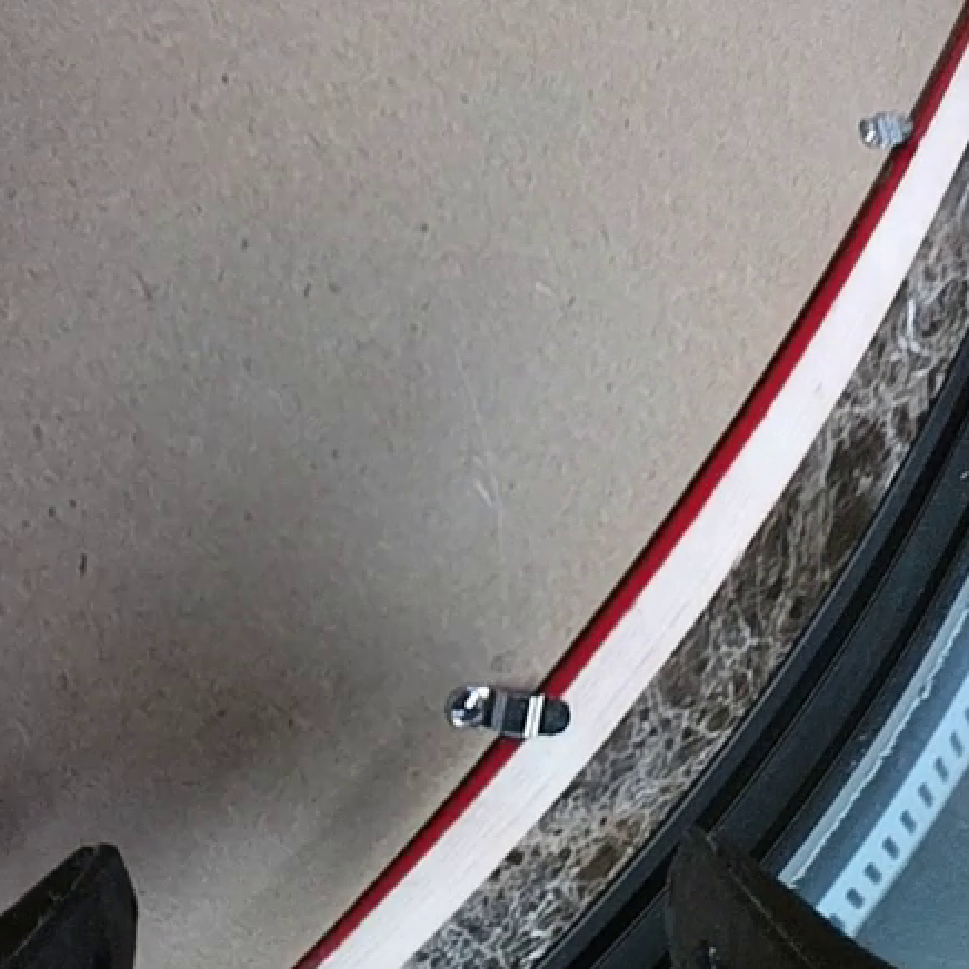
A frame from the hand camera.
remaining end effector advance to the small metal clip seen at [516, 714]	1.7 in
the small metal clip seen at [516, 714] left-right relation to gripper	Right
